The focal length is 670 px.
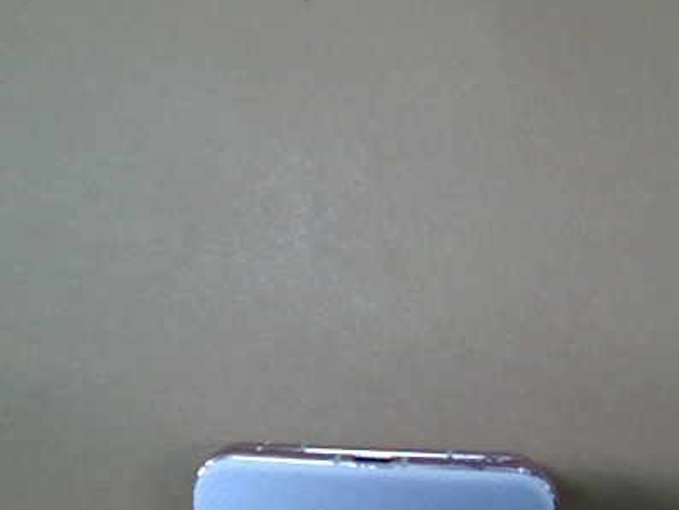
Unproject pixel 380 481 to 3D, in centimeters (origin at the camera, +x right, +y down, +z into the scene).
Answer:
(0.8, 4.4, 12.7)

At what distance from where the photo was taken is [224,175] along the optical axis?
17.2cm

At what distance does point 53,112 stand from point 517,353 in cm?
13.3

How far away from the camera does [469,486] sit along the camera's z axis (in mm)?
124

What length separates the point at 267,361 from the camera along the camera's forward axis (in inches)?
6.41

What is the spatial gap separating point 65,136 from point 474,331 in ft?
0.38

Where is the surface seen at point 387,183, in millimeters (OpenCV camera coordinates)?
(12, -17, 165)

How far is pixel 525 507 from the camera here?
0.400ft

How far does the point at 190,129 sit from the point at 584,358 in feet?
0.37

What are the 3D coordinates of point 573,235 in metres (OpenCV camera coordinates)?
(0.057, -0.005, 0.155)

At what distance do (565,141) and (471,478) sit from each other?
85mm

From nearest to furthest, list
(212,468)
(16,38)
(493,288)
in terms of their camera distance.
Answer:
(212,468) < (493,288) < (16,38)

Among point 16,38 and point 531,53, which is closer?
point 531,53

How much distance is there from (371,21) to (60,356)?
11.5 centimetres

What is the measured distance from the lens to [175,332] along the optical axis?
16.8 cm

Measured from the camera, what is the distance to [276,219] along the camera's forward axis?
0.17m

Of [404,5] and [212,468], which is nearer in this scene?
[212,468]

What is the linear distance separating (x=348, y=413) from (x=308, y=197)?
5.4 centimetres

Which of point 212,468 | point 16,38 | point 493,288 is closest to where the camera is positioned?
point 212,468

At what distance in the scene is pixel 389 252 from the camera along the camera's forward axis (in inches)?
6.39

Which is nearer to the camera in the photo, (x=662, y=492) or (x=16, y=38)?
(x=662, y=492)

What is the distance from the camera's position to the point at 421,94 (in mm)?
167

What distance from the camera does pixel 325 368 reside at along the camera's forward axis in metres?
0.16
